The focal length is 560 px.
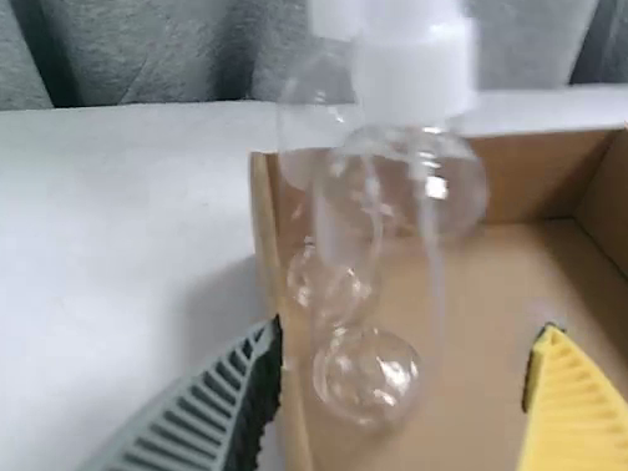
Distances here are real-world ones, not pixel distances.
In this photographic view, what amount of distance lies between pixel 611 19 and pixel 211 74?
31.6 cm

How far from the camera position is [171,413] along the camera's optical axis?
0.093 metres

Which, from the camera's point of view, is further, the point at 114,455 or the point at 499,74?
the point at 499,74

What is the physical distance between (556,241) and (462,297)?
65 millimetres

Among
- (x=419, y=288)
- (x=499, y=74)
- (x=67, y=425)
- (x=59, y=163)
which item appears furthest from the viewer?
(x=499, y=74)

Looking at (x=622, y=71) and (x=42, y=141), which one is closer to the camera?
(x=42, y=141)

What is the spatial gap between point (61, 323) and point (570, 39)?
0.377 metres

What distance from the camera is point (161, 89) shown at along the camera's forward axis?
40.9 centimetres

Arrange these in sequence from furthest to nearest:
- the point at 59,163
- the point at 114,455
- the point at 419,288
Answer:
the point at 59,163 → the point at 419,288 → the point at 114,455

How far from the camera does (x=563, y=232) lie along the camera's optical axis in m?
0.287

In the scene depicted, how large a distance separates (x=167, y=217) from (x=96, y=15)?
0.578 ft

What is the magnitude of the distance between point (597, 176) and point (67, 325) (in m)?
0.255

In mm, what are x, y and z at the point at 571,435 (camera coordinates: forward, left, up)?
(88, -40, -31)

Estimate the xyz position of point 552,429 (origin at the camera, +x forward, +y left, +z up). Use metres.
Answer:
(0.089, -0.038, -0.031)

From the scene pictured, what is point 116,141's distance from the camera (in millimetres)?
341

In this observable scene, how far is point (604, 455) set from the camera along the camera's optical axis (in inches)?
3.27

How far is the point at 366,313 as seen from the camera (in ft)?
0.813

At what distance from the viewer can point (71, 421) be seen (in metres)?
0.211

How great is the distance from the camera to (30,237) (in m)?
0.286

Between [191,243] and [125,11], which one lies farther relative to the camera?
[125,11]

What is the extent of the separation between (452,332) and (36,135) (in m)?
0.275

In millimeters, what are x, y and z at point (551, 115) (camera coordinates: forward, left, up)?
(373, -159, 81)

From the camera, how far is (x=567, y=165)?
0.272 m
